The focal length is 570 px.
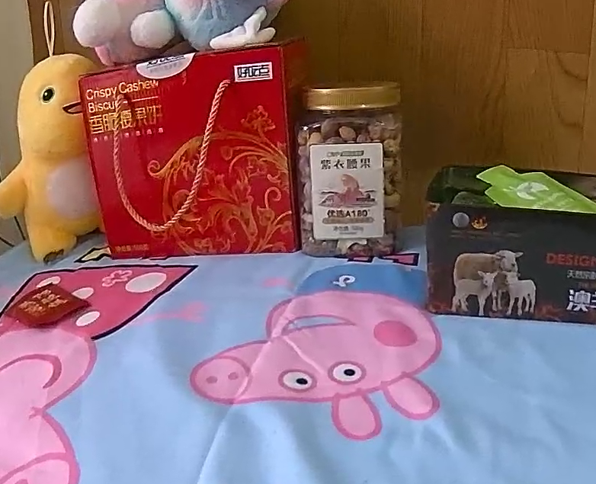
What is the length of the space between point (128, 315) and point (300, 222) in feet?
0.600

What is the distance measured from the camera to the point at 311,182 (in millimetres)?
492

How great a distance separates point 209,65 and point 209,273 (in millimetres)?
182

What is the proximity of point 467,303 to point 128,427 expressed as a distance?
240mm

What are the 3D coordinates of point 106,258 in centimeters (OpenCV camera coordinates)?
(-20.3, 1.0, 57.6)

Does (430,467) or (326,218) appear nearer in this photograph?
(430,467)

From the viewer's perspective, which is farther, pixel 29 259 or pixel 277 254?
pixel 29 259

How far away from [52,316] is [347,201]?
0.893 ft

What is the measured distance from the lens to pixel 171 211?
54.5 cm

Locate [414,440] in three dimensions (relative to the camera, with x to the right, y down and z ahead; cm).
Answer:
(5.9, 10.2, 27.5)

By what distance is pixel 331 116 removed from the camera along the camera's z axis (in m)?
0.481

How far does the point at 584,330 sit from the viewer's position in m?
0.348

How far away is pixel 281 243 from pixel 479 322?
0.220 metres

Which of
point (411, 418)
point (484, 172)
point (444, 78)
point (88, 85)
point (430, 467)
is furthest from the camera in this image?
point (444, 78)

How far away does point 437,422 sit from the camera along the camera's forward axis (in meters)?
0.286

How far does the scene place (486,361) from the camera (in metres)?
0.331

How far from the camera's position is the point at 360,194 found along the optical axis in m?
0.486

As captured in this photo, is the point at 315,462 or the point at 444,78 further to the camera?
the point at 444,78

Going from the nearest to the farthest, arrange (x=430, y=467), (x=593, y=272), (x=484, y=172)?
(x=430, y=467), (x=593, y=272), (x=484, y=172)

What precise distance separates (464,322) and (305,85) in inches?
11.20

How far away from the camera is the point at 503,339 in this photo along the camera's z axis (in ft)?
1.152

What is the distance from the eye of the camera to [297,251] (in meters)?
0.528

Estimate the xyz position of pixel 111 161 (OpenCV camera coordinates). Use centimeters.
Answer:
(-18.4, -8.4, 53.5)
